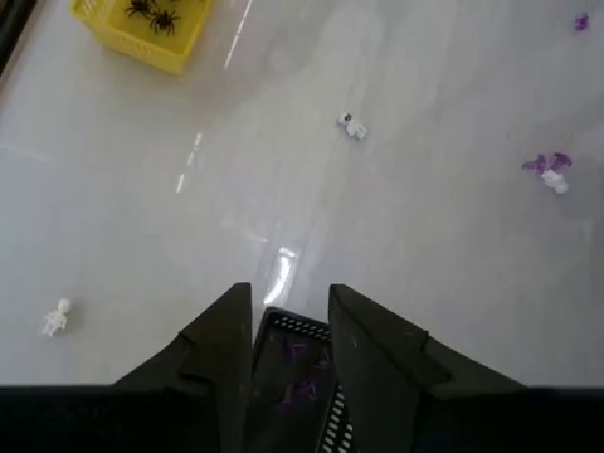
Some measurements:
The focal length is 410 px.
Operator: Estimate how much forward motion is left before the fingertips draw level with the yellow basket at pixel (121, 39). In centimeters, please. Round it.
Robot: Roughly 31 centimetres.
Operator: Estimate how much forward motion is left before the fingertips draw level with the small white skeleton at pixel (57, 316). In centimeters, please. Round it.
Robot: Roughly 21 centimetres.
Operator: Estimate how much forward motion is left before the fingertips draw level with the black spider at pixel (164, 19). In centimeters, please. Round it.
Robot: Roughly 38 centimetres.
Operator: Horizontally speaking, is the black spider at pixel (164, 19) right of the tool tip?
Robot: No.
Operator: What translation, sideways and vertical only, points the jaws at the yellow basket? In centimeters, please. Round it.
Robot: Left by 13 centimetres, then up by 9 centimetres.
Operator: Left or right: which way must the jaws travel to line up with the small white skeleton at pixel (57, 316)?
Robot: Left.
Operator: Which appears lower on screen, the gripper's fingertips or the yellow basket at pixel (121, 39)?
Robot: The gripper's fingertips.
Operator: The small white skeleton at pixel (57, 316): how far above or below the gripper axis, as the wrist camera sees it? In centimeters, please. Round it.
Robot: Down by 14 centimetres.
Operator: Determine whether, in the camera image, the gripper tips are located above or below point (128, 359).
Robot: Above.
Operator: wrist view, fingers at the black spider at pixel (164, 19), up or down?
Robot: Up.
